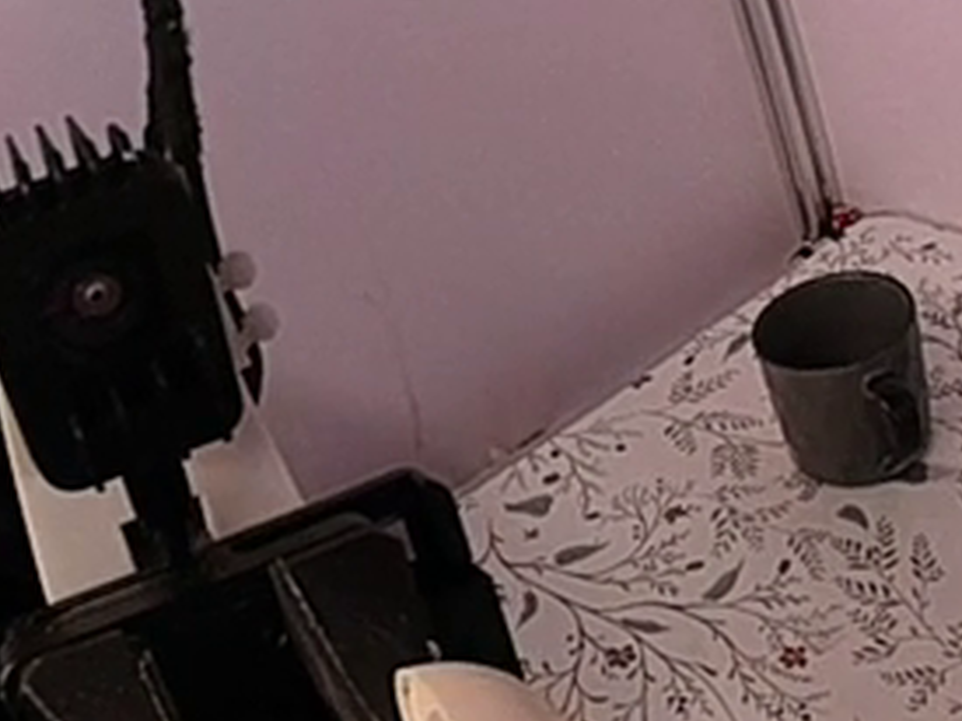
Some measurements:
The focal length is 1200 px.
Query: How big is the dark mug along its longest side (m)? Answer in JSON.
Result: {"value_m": 0.117}
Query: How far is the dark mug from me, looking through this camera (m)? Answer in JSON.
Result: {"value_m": 0.563}
